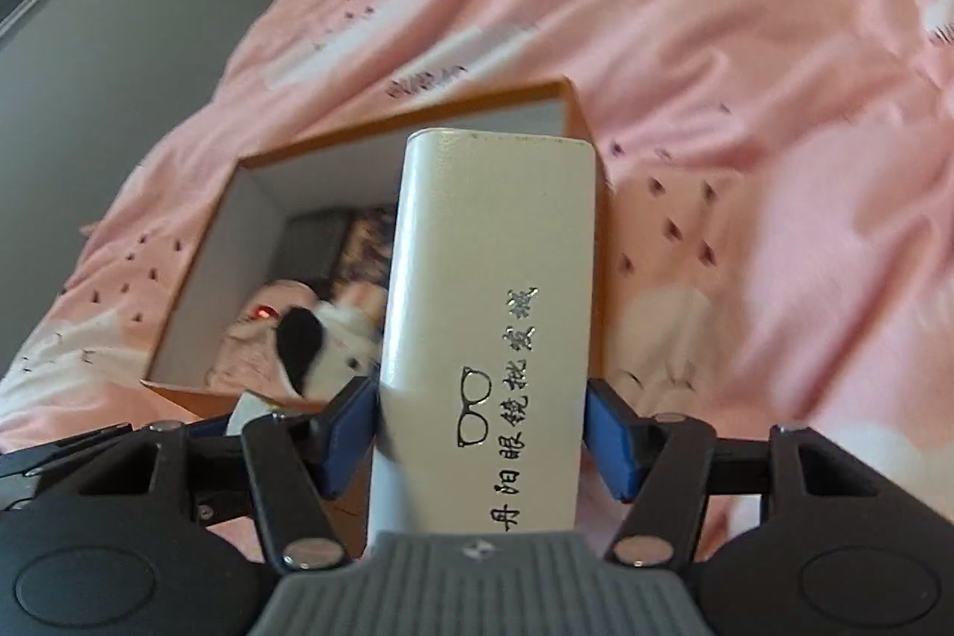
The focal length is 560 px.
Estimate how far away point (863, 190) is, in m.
0.23
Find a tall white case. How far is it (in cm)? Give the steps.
Position in the image: (491, 277)
Edges: (385, 333), (588, 350)
Apparent size = √((588 - 385)² + (350 - 333)²) = 204 px
True size ≈ 4.8 cm
Depth = focal length · true size / apparent size = 560 · 4.8 / 204 = 13.2 cm
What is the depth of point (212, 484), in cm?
8.1
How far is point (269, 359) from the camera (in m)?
0.39
